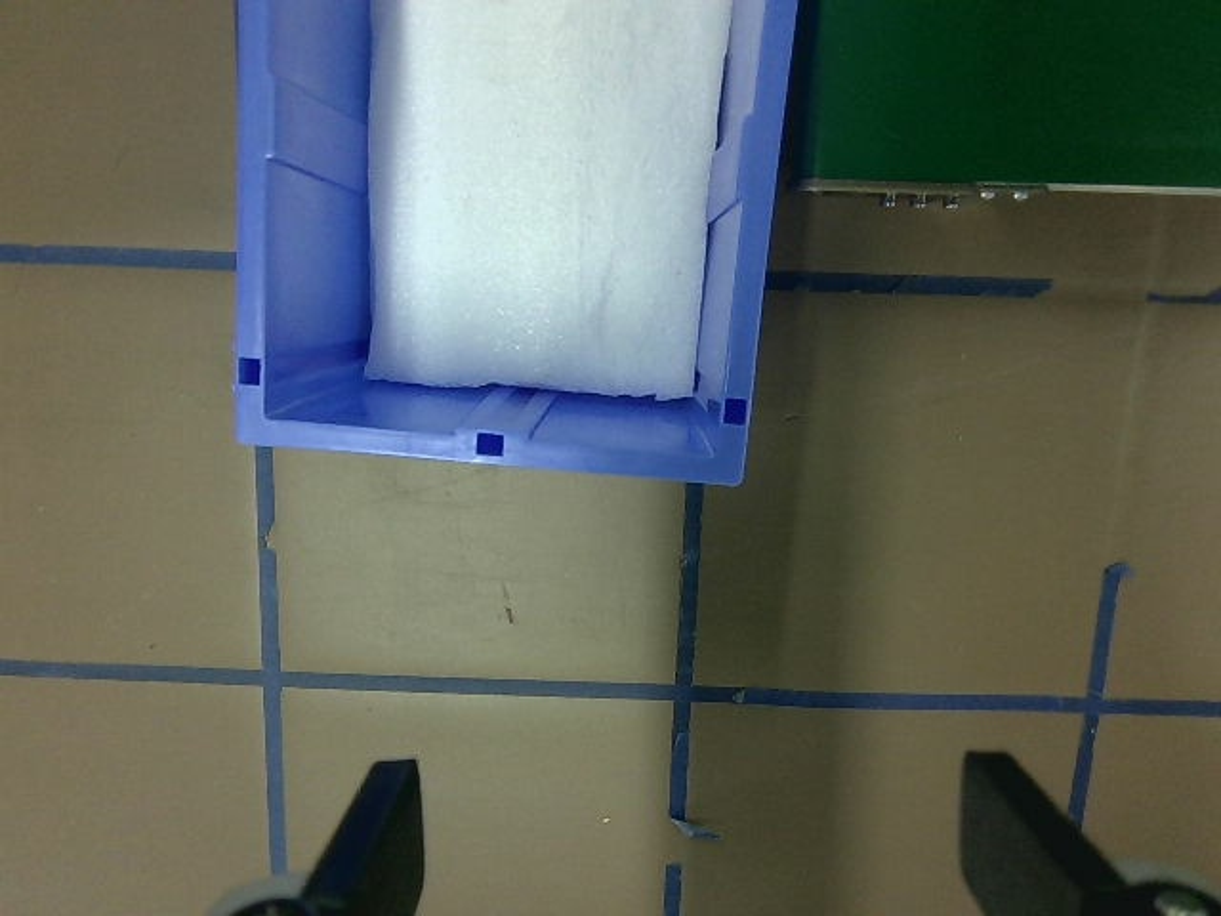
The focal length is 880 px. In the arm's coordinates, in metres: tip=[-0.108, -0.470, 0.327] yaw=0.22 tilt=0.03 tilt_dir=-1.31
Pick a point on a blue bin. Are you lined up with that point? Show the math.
Blue bin: pixel (302, 390)
Spot straight below the gripper: (641, 475)
Gap right in the picture ≈ -0.147 m
Gap up in the picture ≈ 0.057 m
Picture right, in the arm's axes = (cos(yaw), sin(yaw)) = (cos(0.22), sin(0.22)) = (0.976, 0.218)
Picture up, in the arm's axes = (-sin(yaw), cos(yaw)) = (-0.218, 0.976)
Move = gap right * picture right + gap up * picture up = -0.147 * (0.976, 0.218) + 0.057 * (-0.218, 0.976) = (-0.156, 0.024) m
New position = tip + move = (-0.108, -0.470) + (-0.156, 0.024) = (-0.264, -0.446) m
Distance to move = sqrt((-0.156)^2 + 0.024^2) = 0.158 m
Lined up (within 0.02 m)? 0.158 >= 0.02, so no
